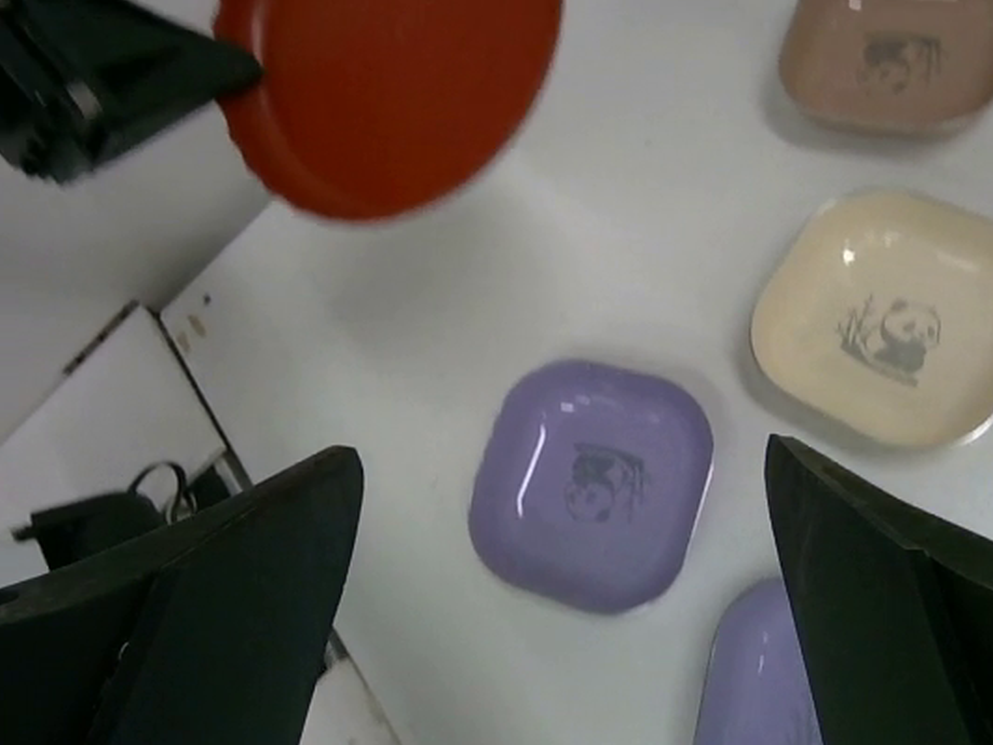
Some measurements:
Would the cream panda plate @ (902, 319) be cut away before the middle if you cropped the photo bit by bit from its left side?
no
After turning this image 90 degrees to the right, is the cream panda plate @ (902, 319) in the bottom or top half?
bottom
